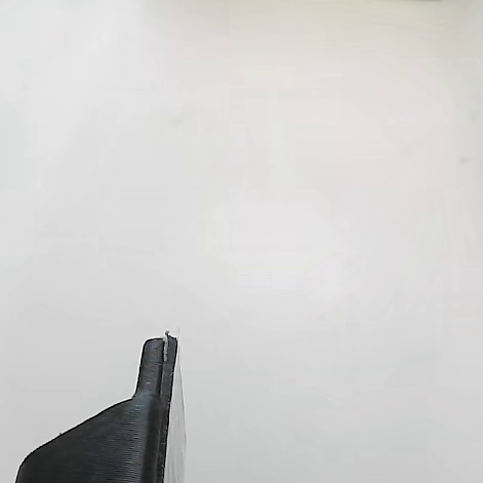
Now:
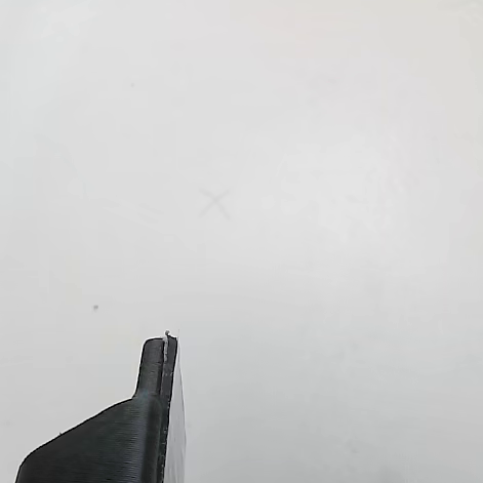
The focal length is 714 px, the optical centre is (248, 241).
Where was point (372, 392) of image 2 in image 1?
out of view
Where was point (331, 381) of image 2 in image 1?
out of view
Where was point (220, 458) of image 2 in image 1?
out of view
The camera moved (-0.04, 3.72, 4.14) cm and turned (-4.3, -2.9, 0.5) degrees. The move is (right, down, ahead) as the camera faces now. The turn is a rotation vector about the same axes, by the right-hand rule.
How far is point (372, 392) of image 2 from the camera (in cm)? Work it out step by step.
Same point in image 1: out of view, so can't triangulate
Depth ≈ 29.4 cm
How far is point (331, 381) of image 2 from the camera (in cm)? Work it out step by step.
Same point in image 1: out of view, so can't triangulate
Depth ≈ 29.4 cm
